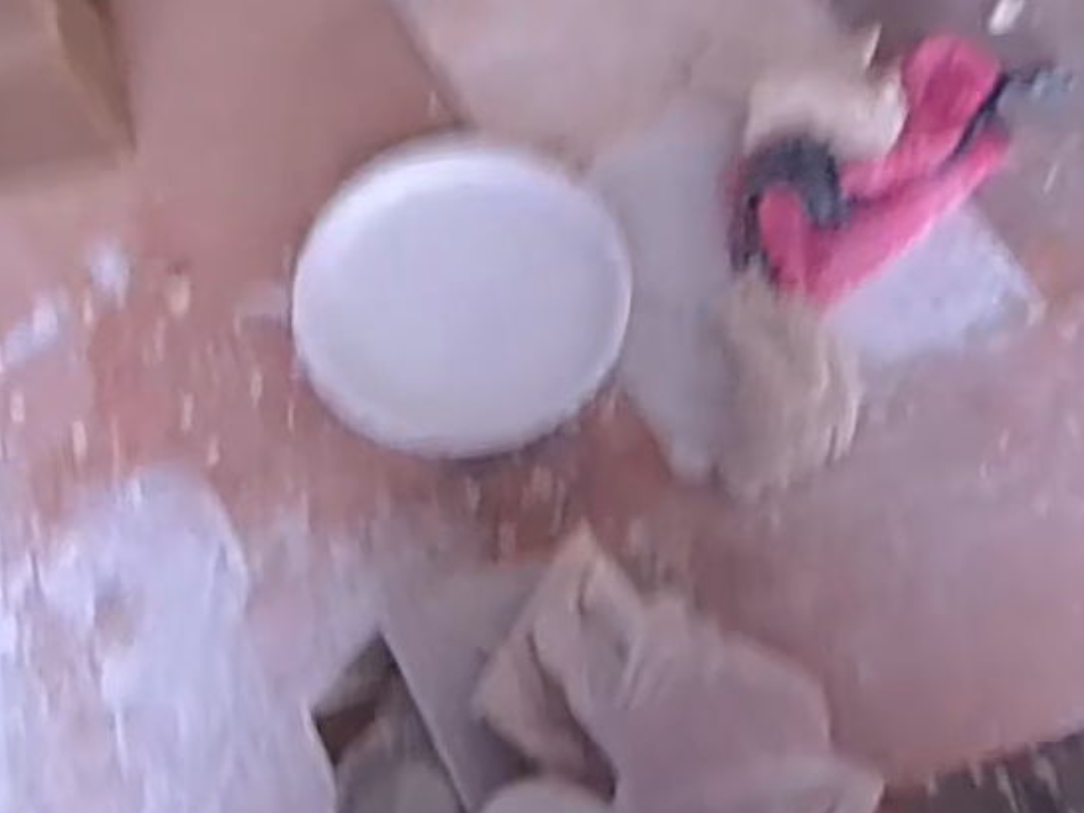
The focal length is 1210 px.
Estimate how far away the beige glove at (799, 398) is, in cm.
65.0
